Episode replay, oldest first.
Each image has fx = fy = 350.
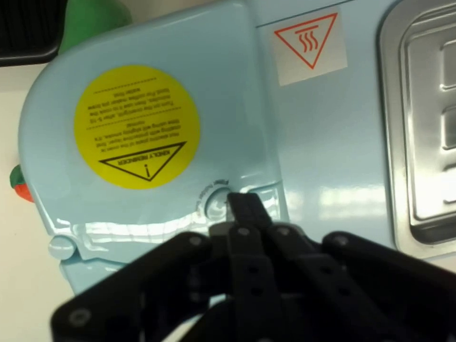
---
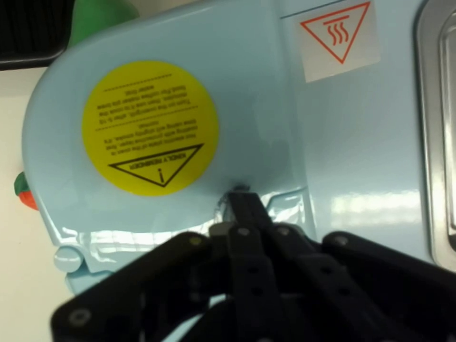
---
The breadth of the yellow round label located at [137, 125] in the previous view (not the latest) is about 0.065 m.
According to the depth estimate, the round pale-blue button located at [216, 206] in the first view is 0.194 m from the camera.
